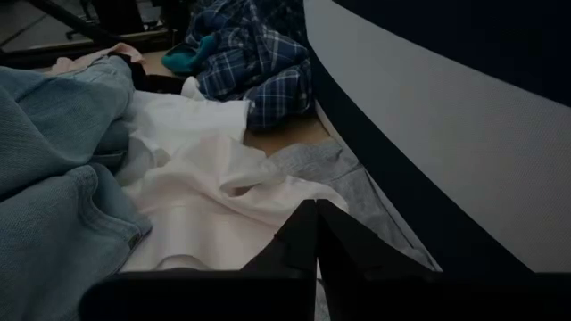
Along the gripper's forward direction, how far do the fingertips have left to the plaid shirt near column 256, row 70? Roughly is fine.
roughly 12 inches

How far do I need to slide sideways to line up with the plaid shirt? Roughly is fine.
left by 2 inches

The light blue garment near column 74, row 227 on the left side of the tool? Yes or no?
yes

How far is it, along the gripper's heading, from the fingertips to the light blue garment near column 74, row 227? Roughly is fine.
roughly 3 inches

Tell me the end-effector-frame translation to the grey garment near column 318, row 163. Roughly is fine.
right by 1 inch; down by 2 inches; forward by 7 inches

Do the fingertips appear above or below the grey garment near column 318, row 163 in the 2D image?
below

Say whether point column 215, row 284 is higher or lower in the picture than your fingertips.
lower

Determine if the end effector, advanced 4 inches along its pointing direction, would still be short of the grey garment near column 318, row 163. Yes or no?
yes

